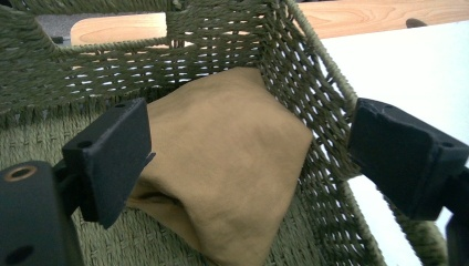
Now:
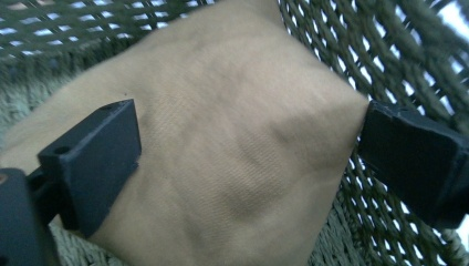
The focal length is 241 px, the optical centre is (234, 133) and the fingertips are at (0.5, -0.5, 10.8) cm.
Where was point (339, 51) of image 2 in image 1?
[295, 102]
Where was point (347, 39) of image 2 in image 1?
[299, 94]
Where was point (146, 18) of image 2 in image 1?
[173, 75]
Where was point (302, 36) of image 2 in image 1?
[276, 91]
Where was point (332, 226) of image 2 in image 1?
[298, 227]
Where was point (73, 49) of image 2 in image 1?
[122, 94]
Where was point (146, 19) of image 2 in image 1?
[173, 76]
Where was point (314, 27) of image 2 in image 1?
[282, 86]
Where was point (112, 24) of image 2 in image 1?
[150, 79]
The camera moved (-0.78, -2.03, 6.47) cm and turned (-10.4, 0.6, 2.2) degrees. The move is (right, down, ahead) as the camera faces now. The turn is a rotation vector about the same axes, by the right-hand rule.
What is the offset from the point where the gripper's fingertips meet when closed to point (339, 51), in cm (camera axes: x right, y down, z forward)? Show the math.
In image 1: (295, 102)
Lens distortion: small
Without the rotation = (295, 102) rotated by (10.4, -0.6, -2.2) degrees = (293, 54)
Disparity in x = 293 − 339 = -46 px
Pixels from centre = 293 − 234 = 59 px
Depth = (focal length × move right − pixels from centre × move ahead) / disparity = (241 × (-0.78) − 59 × 6.47) / (-46) = (-187.98 − 381.73) / (-46) = -569.71 / (-46) = 12.4 cm
Right of the camera = (x − centre x) × depth / focal length = (339 − 234) × 12.4 / 241 = 5.4 cm
Down from the camera = (y − centre y) × depth / focal length = (51 − 133) × 12.4 / 241 = -4.2 cm
From the fingertips = (right, down, depth) − fingertips = (5.4, -4.2, 12.4) − (0.5, -0.5, 10.8) = (4.9, -3.7, 1.6) cm
Between the fingers? no
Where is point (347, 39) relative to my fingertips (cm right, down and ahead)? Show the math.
In image 1: (299, 94)
Lens distortion: small
Without the rotation = (299, 94) rotated by (10.4, -0.6, -2.2) degrees = (297, 45)
Disparity in x = 297 − 347 = -50 px
Pixels from centre = 297 − 234 = 63 px
Depth = (focal length × move right − pixels from centre × move ahead) / disparity = (241 × (-0.78) − 63 × 6.47) / (-50) = (-187.98 − 407.61) / (-50) = -595.59 / (-50) = 11.9 cm
Right of the camera = (x − centre x) × depth / focal length = (347 − 234) × 11.9 / 241 = 5.6 cm
Down from the camera = (y − centre y) × depth / focal length = (39 − 133) × 11.9 / 241 = -4.6 cm
From the fingertips = (right, down, depth) − fingertips = (5.6, -4.6, 11.9) − (0.5, -0.5, 10.8) = (5.1, -4.1, 1.1) cm
Between the fingers? no
